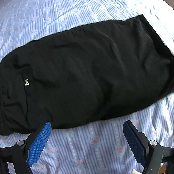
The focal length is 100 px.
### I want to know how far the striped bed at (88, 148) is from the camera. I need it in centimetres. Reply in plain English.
That's 20.6cm.

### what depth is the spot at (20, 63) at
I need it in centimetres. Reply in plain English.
About 23.1cm.

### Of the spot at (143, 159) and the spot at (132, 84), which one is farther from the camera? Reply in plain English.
My answer is the spot at (132, 84).

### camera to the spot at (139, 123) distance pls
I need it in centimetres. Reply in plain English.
Its depth is about 21.1cm.

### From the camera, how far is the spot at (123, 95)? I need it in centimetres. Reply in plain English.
It's 21.7cm away.

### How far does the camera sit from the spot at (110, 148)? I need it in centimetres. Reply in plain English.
The spot at (110, 148) sits about 19.5cm away.

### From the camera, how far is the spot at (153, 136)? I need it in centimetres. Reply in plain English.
It's roughly 20.4cm from the lens.

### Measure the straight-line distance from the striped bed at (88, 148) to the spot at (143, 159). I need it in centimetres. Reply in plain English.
approx 17.8cm

